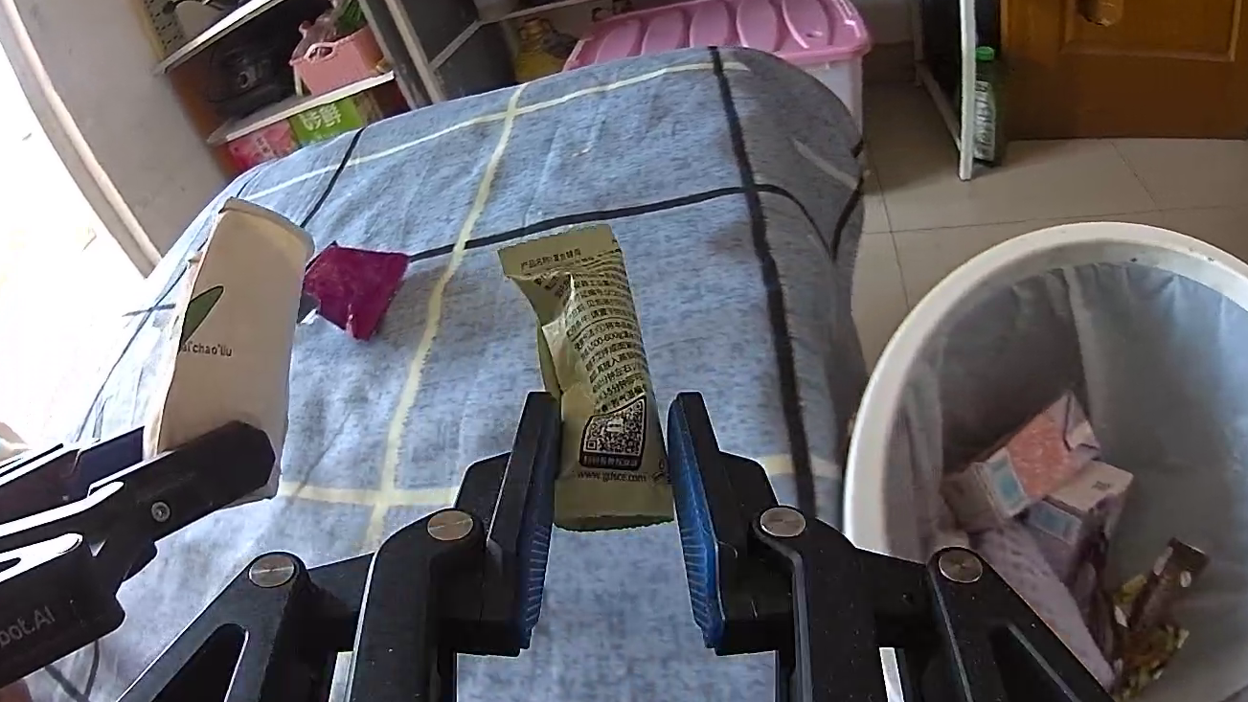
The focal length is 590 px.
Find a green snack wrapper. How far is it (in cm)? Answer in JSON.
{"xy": [601, 370], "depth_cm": 12.1}
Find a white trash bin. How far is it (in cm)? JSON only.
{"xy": [889, 388], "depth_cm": 17.9}
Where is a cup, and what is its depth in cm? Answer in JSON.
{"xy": [233, 330], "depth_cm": 13.4}
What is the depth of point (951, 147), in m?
1.034
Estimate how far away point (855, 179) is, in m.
0.430
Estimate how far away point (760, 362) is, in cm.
20.2
